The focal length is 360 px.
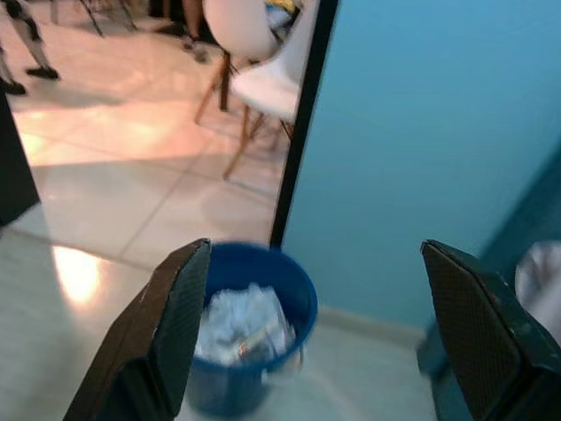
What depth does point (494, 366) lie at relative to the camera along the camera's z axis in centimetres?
7.4

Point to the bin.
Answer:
[248,331]

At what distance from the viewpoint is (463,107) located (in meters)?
0.57

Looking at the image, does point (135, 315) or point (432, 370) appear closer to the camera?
point (135, 315)

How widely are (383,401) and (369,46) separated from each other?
2.508ft

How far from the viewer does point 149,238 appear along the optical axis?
1104mm

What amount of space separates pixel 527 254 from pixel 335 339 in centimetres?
50.4

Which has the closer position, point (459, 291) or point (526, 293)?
point (459, 291)

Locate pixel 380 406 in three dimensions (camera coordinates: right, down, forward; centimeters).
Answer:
(23.1, 45.1, 83.8)

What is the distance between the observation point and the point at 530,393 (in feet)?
0.22

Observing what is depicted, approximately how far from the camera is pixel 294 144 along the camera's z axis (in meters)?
0.70

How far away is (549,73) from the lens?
518mm

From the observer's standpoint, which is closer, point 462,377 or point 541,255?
point 462,377

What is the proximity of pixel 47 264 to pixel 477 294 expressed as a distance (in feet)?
3.61

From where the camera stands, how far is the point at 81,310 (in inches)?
34.93

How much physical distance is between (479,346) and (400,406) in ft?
2.98

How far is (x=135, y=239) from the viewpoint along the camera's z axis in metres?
1.09

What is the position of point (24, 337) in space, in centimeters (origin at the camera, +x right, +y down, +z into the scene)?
(-58.6, 29.0, 83.1)
